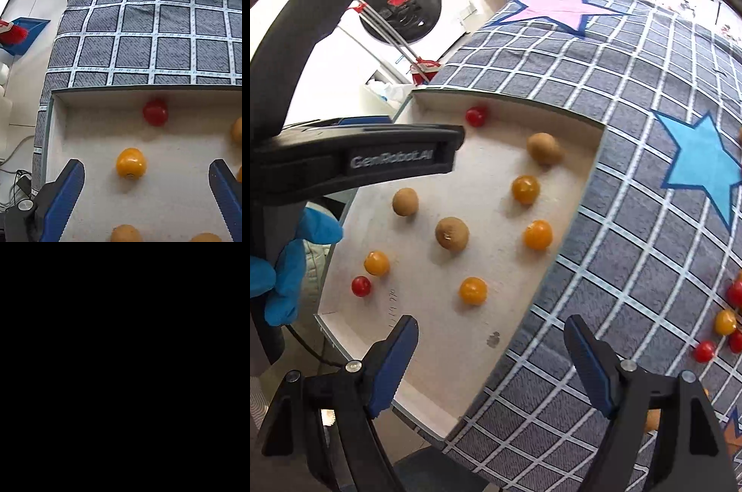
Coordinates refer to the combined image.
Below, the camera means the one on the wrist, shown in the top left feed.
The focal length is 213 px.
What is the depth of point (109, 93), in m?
0.17
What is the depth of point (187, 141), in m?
0.18
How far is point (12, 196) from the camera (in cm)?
69.3
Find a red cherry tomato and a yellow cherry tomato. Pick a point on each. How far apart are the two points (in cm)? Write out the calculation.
Red cherry tomato: at (155, 111), depth ≈ 16.9 cm
Yellow cherry tomato: at (131, 163), depth ≈ 15.5 cm
Difference across the image ≈ 4.3 cm
Depth difference = 16.9 - 15.5 = 1.4 cm
Straight-line distance = sqrt(difference across the image^2 + depth difference^2) = sqrt(4.3^2 + 1.4^2) = 4.5 cm
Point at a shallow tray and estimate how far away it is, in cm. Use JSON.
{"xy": [178, 92], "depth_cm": 16.4}
